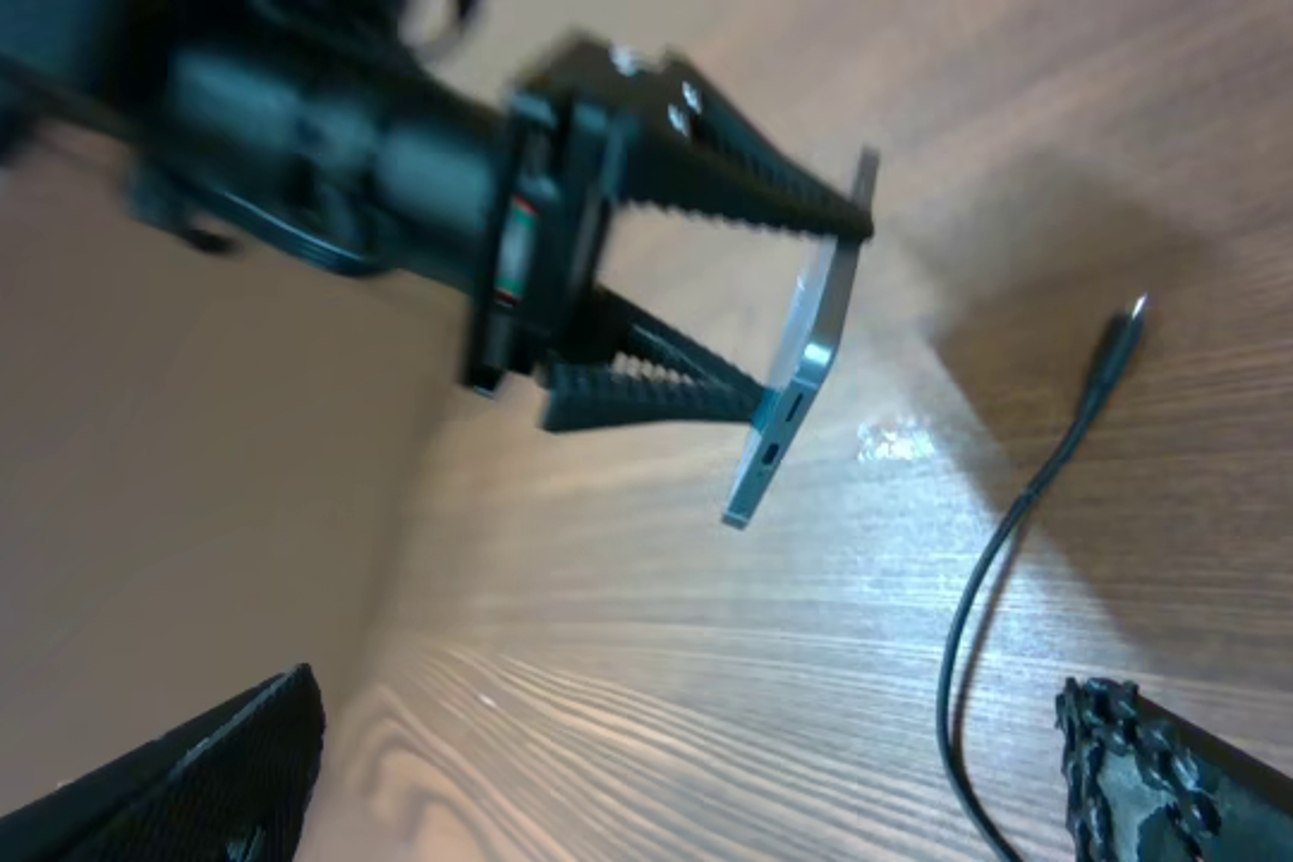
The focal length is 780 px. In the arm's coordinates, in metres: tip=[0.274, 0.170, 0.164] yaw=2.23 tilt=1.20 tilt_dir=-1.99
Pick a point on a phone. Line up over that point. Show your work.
Phone: at (793, 396)
Where the gripper would land: (1249, 806)
Offset right in the image ≈ -0.034 m
Offset up in the image ≈ 0.088 m
Image right, in the arm's axes = (cos(yaw), sin(yaw)) = (cos(2.23), sin(2.23)) = (-0.612, 0.790)
Image up, in the arm's axes = (-sin(yaw), cos(yaw)) = (-0.790, -0.612)
Move = offset right · image right + offset up · image up = -0.034 · (-0.612, 0.790) + 0.088 · (-0.790, -0.612) = (-0.049, -0.081) m
New position = tip + move = (0.274, 0.170) + (-0.049, -0.081) = (0.225, 0.089) m
Distance to move = √((-0.049)² + (-0.081)²) = 0.095 m
Lined up already (within 0.02 m)? 0.095 ≥ 0.02, so no
